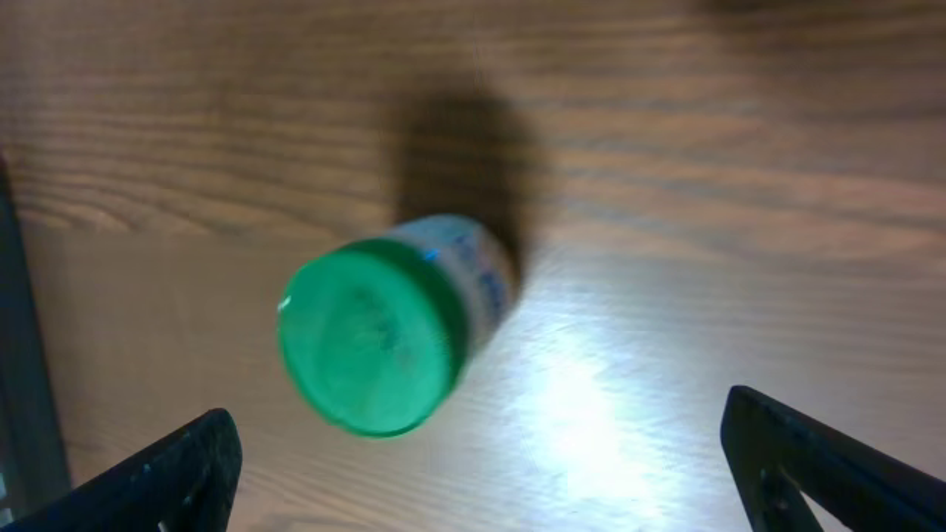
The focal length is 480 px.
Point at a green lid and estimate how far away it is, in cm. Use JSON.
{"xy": [373, 318], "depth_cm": 15.6}
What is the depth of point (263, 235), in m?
0.273
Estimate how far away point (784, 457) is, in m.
0.074
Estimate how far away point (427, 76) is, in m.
0.217
